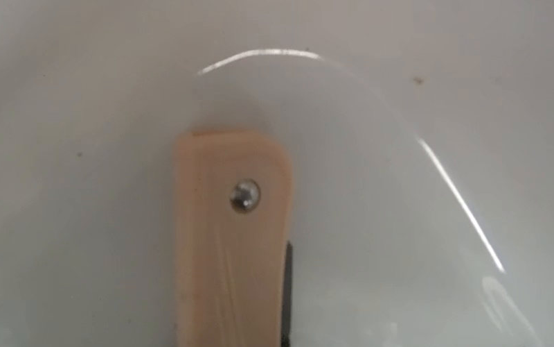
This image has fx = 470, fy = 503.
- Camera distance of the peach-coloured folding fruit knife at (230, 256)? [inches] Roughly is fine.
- approximately 3 inches
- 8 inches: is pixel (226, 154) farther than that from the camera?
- no
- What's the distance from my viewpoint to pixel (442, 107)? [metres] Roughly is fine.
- approximately 0.09 metres
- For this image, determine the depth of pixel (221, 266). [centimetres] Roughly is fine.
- approximately 8 centimetres
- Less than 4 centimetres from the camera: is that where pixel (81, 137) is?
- no
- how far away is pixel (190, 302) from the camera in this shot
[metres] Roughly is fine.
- approximately 0.08 metres
